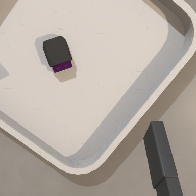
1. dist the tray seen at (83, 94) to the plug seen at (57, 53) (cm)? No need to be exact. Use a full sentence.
Between the tray seen at (83, 94) and the plug seen at (57, 53), the distance is 6cm.
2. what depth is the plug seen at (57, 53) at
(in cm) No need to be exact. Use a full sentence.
Measured from the camera, the plug seen at (57, 53) is 24cm away.
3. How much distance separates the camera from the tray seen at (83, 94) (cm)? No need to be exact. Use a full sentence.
By my estimate, the tray seen at (83, 94) is 26cm from the camera.
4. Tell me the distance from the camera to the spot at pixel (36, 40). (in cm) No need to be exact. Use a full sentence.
From where the picture was taken, the spot at pixel (36, 40) is about 25cm away.
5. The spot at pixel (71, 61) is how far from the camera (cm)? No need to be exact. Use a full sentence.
From where the picture was taken, the spot at pixel (71, 61) is about 26cm away.
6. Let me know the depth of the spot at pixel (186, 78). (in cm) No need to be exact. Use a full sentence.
The spot at pixel (186, 78) has a depth from the camera of 27cm.
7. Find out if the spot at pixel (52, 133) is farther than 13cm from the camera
Yes.
